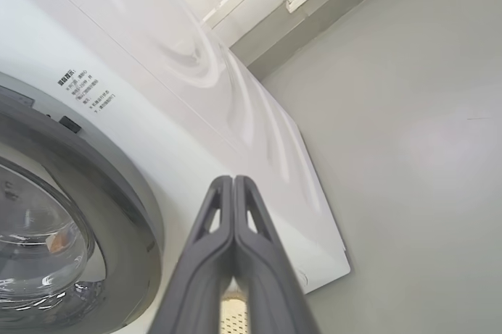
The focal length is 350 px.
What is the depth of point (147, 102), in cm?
33.5
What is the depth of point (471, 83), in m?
0.594
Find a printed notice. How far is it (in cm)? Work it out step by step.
Location: (77, 80)
Edge pixels: (67, 72), (106, 106)
Size in the image = sqrt((106 - 67)^2 + (106 - 72)^2) = 52 px
True size ≈ 4.5 cm
Distance = focal length * true size / size in the image = 350 * 4.5 / 52 = 30.3 cm
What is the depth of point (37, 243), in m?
0.541
